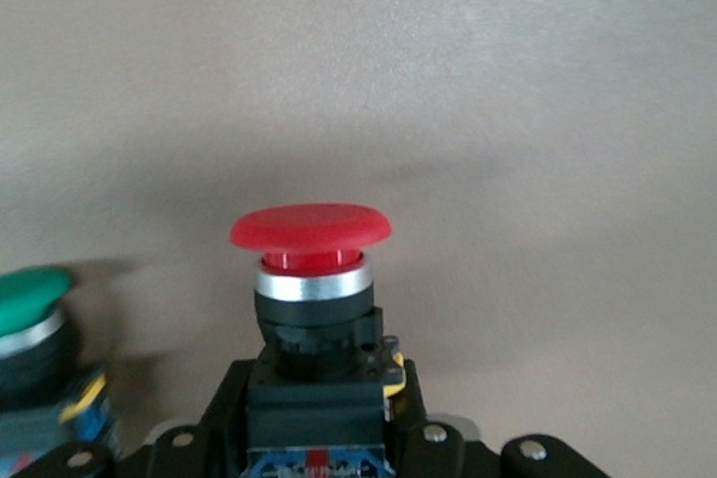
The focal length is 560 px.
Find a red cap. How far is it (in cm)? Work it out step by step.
Pixel: (305, 241)
Endpoints: (231, 239), (382, 239)
Size in the image = 382 - 231 = 151 px
Physical size ≈ 3.8 cm
Distance from the camera = focal length * physical size / size in the image = 560 * 3.8 / 151 = 14.1 cm
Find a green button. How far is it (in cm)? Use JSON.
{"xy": [3, 305], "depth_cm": 17.3}
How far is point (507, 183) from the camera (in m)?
0.199
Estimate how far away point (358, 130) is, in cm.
19.5
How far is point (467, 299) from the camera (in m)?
0.205
